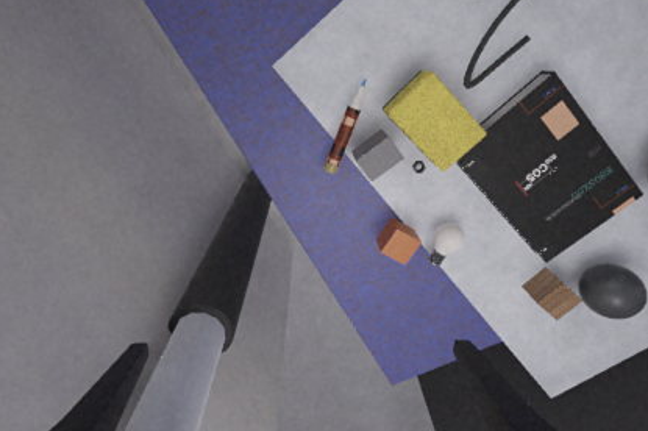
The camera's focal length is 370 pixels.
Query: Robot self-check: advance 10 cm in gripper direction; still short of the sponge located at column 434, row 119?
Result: Yep.
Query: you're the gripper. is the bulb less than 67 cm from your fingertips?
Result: Yep.
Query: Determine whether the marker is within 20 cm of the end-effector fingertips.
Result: Nope.
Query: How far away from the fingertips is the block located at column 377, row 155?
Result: About 29.9 cm.
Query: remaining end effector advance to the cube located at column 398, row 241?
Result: About 29.5 cm.
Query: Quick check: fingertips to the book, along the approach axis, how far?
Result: About 30.3 cm.
